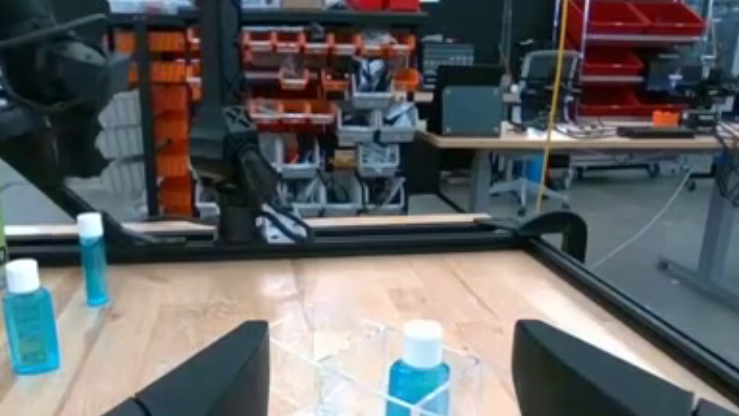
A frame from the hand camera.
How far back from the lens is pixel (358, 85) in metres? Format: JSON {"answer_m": 2.34}
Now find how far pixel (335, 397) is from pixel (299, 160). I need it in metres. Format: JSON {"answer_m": 2.03}
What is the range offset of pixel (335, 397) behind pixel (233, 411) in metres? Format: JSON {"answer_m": 0.38}
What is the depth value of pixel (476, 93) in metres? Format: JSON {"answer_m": 2.42}
